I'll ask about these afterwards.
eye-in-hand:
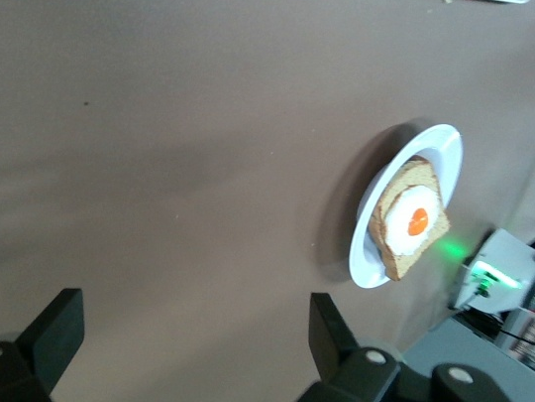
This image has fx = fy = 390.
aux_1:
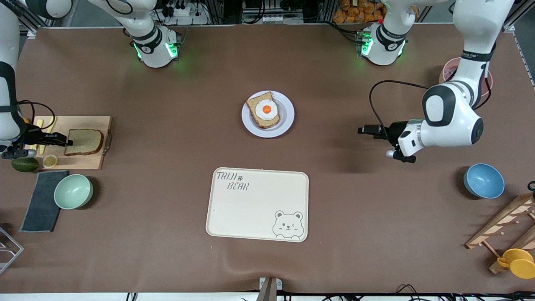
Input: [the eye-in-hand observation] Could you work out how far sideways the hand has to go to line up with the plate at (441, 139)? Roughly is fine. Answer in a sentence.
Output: The sideways correction needed to align the end effector with the plate at (441, 139) is 10 in to the right.
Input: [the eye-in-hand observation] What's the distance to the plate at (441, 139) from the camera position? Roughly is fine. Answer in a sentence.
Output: The scene depth at the plate at (441, 139) is 17 in.
